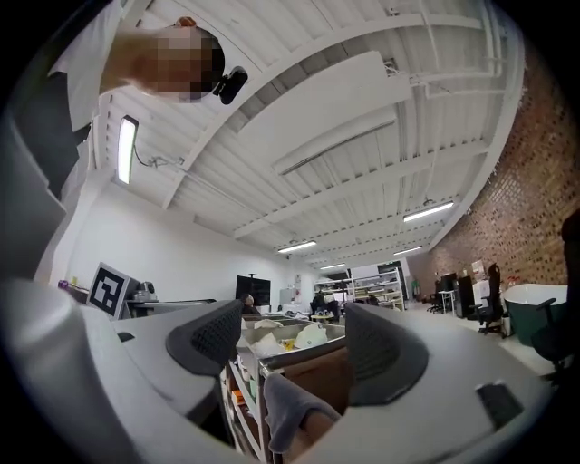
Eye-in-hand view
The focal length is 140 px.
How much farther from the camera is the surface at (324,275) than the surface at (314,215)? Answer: about 7.1 ft
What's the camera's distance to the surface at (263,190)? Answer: about 7.7 ft
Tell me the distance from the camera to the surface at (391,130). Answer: about 4.2 ft
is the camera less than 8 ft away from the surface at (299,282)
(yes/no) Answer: no
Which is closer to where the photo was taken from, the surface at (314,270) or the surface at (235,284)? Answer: the surface at (235,284)
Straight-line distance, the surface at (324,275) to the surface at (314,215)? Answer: about 10.3 ft
